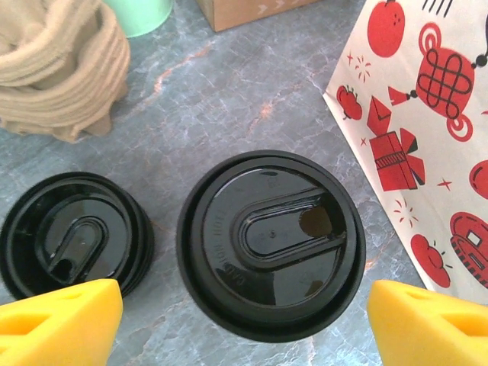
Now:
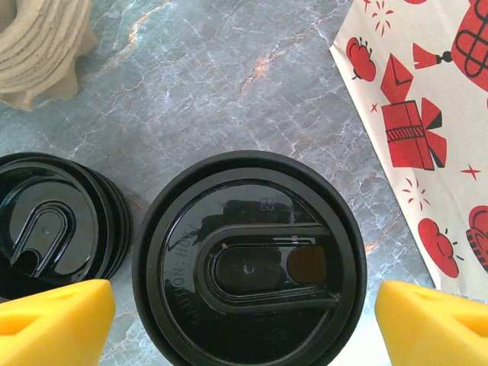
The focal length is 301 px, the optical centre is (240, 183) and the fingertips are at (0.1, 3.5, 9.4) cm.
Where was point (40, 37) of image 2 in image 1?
[93, 83]
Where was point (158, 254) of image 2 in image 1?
[200, 230]
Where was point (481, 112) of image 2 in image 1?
[444, 134]
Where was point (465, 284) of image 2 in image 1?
[457, 291]
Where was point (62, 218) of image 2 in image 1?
[97, 230]
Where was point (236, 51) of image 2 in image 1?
[244, 98]
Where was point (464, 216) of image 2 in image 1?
[446, 225]
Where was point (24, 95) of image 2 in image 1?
[72, 129]
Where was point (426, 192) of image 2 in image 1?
[413, 210]
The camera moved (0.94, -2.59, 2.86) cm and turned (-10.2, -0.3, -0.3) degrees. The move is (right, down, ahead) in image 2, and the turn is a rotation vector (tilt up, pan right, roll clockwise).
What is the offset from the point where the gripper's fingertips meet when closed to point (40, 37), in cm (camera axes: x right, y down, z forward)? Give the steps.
Same point in image 1: (93, 83)
Lens distortion: small
With the camera's turn undone = (93, 83) rotated by (10.2, 0.3, 0.3) degrees = (84, 19)
Disparity in x = 84 - 40 = 44 px
Pixels from centre = 84 - 240 = -156 px
Depth = (focal length * move right - pixels from centre * move ahead) / disparity = (301 * 0.94 - (-156) * 2.86) / 44 = (282.94 - (-446.16)) / 44 = 729.1 / 44 = 16.6 cm
Right of the camera: about -11.2 cm
Down from the camera: about -8.2 cm
Offset = (right, down, depth) - fingertips = (-11.2, -8.2, 16.6) - (0.1, 3.5, 9.4) = (-11.3, -11.7, 7.2) cm
Would closing now pinch that exact spot? no
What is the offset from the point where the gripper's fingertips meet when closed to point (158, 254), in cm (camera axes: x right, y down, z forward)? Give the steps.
Same point in image 1: (200, 230)
Lens distortion: small
With the camera's turn undone = (200, 230) rotated by (10.2, 0.3, 0.3) degrees = (202, 176)
Disparity in y = 176 - 254 = -78 px
Pixels from centre = 176 - 183 = -7 px
Depth = (focal length * move down - pixels from centre * move ahead) / disparity = (301 * (-2.59) - (-7) * 2.86) / (-78) = (-779.59 - (-20.02)) / (-78) = -759.57 / (-78) = 9.7 cm
Right of the camera = (x - centre x) * depth / focal length = (158 - 240) * 9.7 / 301 = -2.6 cm
Down from the camera = (y - centre y) * depth / focal length = (254 - 183) * 9.7 / 301 = 2.3 cm
Offset = (right, down, depth) - fingertips = (-2.6, 2.3, 9.7) - (0.1, 3.5, 9.4) = (-2.7, -1.2, 0.3) cm
Would closing now pinch that exact spot? maybe
